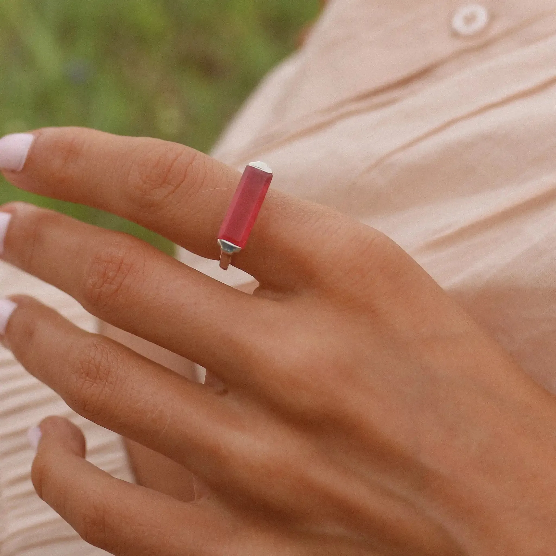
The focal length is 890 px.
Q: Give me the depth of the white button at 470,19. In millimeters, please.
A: 225 millimeters
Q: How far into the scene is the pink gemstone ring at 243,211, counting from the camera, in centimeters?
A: 18.4 centimeters
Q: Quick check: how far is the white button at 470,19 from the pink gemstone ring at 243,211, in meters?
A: 0.086 meters
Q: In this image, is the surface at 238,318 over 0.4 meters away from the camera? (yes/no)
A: no
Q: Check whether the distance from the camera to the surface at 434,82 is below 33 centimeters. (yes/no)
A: yes
